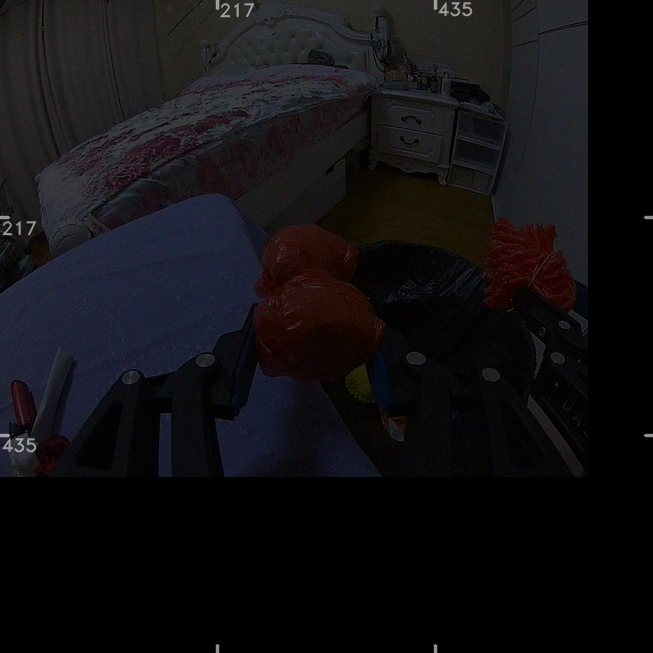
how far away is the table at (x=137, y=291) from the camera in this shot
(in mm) 195
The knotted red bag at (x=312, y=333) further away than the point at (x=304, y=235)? No
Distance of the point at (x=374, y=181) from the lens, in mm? 1542
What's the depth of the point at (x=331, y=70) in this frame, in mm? 1307
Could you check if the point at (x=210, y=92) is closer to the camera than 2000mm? Yes
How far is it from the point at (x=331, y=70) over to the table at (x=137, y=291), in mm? 1567
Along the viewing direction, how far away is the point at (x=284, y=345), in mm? 77
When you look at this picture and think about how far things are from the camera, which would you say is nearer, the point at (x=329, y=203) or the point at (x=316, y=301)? point at (x=316, y=301)
